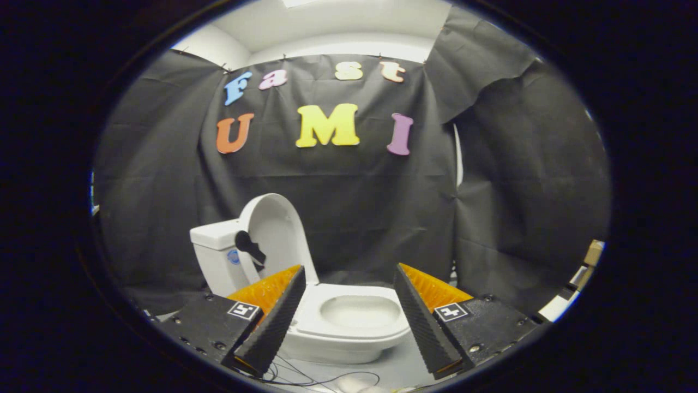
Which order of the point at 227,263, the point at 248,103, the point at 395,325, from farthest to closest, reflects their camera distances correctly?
the point at 248,103, the point at 395,325, the point at 227,263

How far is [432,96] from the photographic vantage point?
944mm

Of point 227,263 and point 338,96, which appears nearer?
point 227,263

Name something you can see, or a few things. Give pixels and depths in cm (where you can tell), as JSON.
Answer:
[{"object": "tank", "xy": [215, 254], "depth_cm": 28.0}, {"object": "dark fitting", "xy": [249, 246]}, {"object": "white toilet", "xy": [349, 333]}, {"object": "light floor", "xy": [392, 371]}, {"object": "toilet lid", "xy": [275, 232]}]

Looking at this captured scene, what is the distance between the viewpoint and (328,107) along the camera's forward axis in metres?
0.970

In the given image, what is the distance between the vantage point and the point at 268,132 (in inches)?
37.92

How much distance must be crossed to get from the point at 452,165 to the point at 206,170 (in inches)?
65.88

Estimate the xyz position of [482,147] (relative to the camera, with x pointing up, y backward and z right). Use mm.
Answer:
(288, -640, 619)

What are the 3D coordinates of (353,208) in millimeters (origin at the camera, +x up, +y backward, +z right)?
(-65, -1113, -6)

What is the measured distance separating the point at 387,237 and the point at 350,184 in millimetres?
482

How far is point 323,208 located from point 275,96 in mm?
975

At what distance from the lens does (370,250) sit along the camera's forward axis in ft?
3.842

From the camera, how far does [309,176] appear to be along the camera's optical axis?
3.409 ft

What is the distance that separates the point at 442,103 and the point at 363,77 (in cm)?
59.3

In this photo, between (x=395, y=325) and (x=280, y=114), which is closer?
(x=395, y=325)

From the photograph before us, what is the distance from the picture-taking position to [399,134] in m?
1.010

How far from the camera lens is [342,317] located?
1.501 ft

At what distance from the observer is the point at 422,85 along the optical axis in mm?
969
